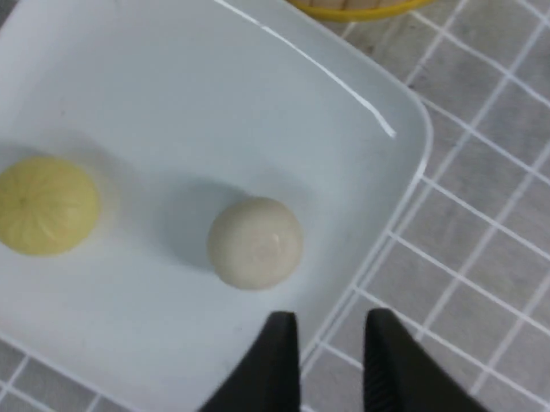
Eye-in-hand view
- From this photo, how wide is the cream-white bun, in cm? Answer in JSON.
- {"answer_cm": 5.0}
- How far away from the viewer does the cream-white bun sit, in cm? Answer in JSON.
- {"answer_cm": 26.1}
